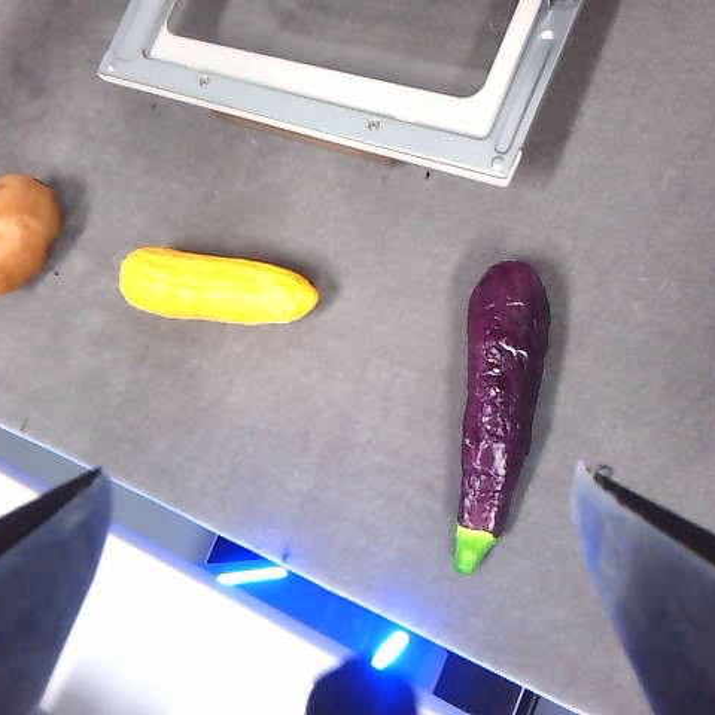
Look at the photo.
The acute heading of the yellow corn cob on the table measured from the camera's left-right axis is 8°.
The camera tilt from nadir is 19°.
